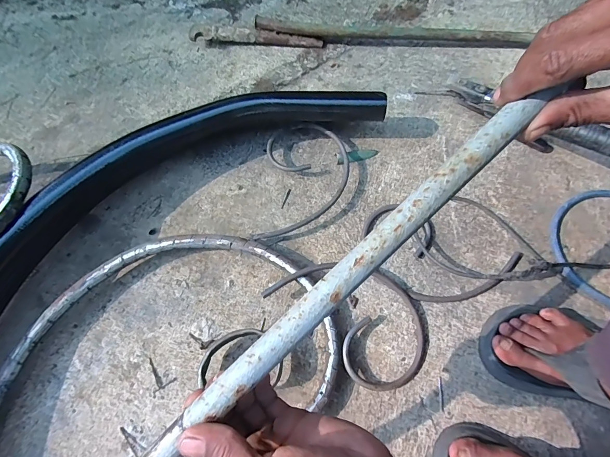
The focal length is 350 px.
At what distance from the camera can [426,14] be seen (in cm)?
73.1

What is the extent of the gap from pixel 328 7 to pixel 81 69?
516mm

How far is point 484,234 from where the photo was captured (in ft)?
1.775

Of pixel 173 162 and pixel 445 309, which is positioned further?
pixel 173 162

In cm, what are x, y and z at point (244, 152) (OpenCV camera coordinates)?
(-10.4, -13.1, 60.4)

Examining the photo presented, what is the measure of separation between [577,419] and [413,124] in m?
0.488

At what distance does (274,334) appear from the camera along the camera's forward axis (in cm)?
21.8

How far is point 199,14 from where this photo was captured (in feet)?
2.425

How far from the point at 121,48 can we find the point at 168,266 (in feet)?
1.607

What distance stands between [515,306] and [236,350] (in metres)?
0.391

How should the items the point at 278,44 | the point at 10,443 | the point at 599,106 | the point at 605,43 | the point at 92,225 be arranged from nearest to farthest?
the point at 605,43 → the point at 599,106 → the point at 10,443 → the point at 92,225 → the point at 278,44

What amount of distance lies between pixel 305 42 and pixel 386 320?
0.540m

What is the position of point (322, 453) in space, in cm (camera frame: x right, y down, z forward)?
(1.0, 12.8, 19.9)

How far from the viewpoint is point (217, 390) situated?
0.215 metres

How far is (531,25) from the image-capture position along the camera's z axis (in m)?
0.716

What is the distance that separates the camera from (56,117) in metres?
0.642

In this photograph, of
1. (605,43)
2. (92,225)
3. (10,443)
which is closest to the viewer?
(605,43)

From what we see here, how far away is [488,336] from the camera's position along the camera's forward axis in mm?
460

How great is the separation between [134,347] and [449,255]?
472mm

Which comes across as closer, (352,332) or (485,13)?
(352,332)

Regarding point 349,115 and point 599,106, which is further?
point 349,115

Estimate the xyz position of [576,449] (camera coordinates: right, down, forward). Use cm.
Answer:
(33.8, 27.5, 43.3)

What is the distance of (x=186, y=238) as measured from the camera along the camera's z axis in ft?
1.671
